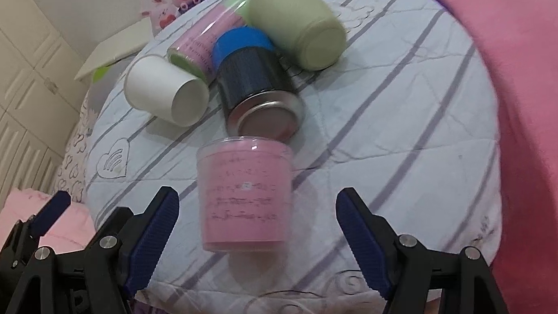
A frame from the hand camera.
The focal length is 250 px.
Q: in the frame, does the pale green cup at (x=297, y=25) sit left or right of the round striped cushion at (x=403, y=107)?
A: left
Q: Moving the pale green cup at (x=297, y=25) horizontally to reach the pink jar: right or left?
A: left
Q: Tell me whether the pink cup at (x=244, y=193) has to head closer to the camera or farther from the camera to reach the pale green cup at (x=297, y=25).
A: farther
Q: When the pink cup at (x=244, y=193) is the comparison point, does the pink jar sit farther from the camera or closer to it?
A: farther
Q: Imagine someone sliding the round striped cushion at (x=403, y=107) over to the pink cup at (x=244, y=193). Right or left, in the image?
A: left
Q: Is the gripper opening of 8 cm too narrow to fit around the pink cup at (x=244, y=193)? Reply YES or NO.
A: NO
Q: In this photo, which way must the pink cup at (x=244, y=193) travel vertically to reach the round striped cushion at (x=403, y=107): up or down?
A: up
